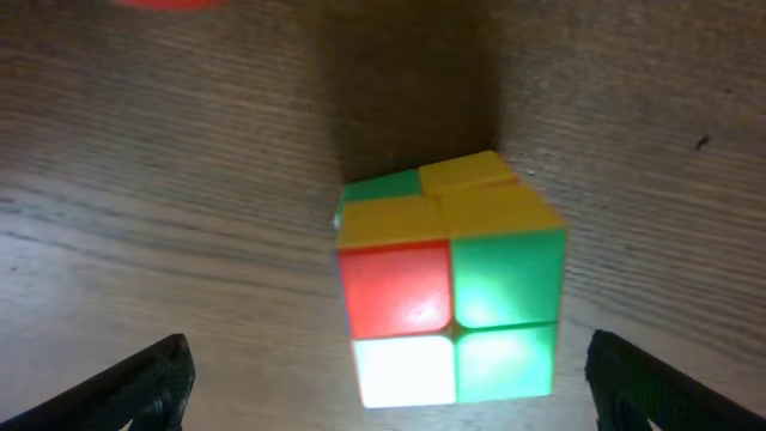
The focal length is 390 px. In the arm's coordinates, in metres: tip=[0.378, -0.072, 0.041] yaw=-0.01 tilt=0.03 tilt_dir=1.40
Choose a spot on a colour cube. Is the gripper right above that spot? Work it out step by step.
Colour cube: at (453, 234)
Where the gripper would land: (378, 353)
Gap right in the picture ≈ 0.017 m
Gap up in the picture ≈ 0.032 m
Picture right, in the arm's axes = (cos(yaw), sin(yaw)) = (cos(-0.01), sin(-0.01)) = (1.000, -0.010)
Picture up, in the arm's axes = (-sin(yaw), cos(yaw)) = (0.010, 1.000)
Move = gap right * picture right + gap up * picture up = 0.017 * (1.000, -0.010) + 0.032 * (0.010, 1.000) = (0.017, 0.032) m
Target = tip + move = (0.378, -0.072) + (0.017, 0.032) = (0.395, -0.040) m
Length of the move = sqrt(0.017^2 + 0.032^2) = 0.036 m
Lined up (within 0.02 m)? 0.036 >= 0.02, so no
